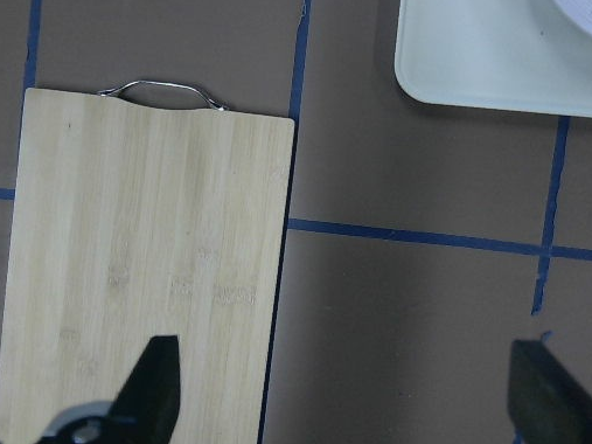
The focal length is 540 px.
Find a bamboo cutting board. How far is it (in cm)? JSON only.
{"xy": [148, 221], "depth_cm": 47.7}
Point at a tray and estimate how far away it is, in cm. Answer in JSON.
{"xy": [486, 40], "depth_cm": 47.6}
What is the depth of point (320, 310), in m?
0.491
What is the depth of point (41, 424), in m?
0.486
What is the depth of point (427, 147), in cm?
48.3
